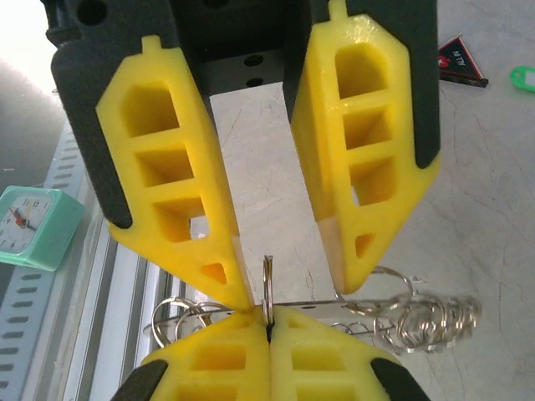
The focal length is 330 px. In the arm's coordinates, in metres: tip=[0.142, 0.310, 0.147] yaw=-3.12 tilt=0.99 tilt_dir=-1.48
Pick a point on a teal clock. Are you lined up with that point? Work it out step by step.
Teal clock: at (42, 217)
Where the gripper would land if lowered vertically: (289, 361)
Error right in the image ≈ -0.189 m
Error up in the image ≈ 0.101 m
Image right, in the arm's axes = (cos(yaw), sin(yaw)) = (cos(-3.12), sin(-3.12)) = (-1.000, -0.022)
Image up, in the arm's axes = (-sin(yaw), cos(yaw)) = (0.022, -1.000)
Move = error right × image right + error up × image up = -0.189 × (-1.000, -0.022) + 0.101 × (0.022, -1.000) = (0.191, -0.097) m
Goal = tip + move = (0.142, 0.310) + (0.191, -0.097) = (0.333, 0.213) m
Distance to move = √(0.191² + (-0.097)²) = 0.214 m
Lined up (within 0.02 m)? 0.214 ≥ 0.02, so no
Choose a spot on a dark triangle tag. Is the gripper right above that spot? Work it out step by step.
Dark triangle tag: at (457, 66)
Where the gripper would land if lowered vertically: (289, 361)
Error right in the image ≈ 0.164 m
Error up in the image ≈ 0.240 m
Image right, in the arm's axes = (cos(yaw), sin(yaw)) = (cos(-3.12), sin(-3.12)) = (-1.000, -0.022)
Image up, in the arm's axes = (-sin(yaw), cos(yaw)) = (0.022, -1.000)
Move = error right × image right + error up × image up = 0.164 × (-1.000, -0.022) + 0.240 × (0.022, -1.000) = (-0.159, -0.244) m
Goal = tip + move = (0.142, 0.310) + (-0.159, -0.244) = (-0.017, 0.066) m
Distance to move = √((-0.159)² + (-0.244)²) = 0.291 m
Lined up (within 0.02 m)? 0.291 ≥ 0.02, so no
